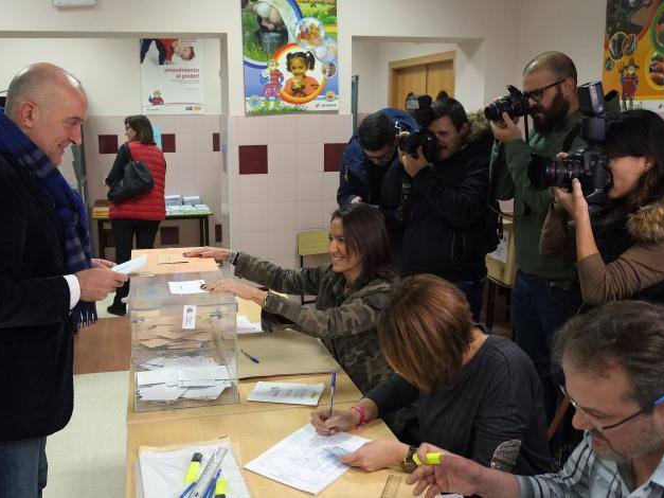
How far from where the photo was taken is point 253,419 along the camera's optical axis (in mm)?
1895

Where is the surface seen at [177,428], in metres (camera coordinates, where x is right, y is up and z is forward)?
(-0.43, -0.50, 1.83)

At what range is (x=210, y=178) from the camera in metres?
7.06

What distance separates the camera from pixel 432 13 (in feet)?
15.3

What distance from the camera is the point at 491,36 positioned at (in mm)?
4774

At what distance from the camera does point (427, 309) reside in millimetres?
1612

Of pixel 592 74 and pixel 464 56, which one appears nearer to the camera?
pixel 592 74

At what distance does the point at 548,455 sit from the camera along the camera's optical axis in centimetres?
172

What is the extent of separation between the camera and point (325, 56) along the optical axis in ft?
14.8

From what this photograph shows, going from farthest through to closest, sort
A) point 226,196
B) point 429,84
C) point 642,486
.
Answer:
point 429,84 → point 226,196 → point 642,486

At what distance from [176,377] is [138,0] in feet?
9.87

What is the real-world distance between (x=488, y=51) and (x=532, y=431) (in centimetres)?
366

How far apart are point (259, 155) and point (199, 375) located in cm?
269

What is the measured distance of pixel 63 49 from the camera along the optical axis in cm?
654

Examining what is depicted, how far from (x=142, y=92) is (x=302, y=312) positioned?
17.3 feet

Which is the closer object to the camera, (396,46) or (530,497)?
(530,497)

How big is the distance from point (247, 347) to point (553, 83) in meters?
1.57

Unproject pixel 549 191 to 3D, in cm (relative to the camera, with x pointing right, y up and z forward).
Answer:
(82, 22, 255)

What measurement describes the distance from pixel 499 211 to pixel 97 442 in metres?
2.28

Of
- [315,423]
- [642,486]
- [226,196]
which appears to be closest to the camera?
[642,486]

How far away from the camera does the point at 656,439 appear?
118 centimetres

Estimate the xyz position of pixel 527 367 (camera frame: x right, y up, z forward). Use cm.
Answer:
(49, -29, 168)

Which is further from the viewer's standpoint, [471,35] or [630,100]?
[471,35]
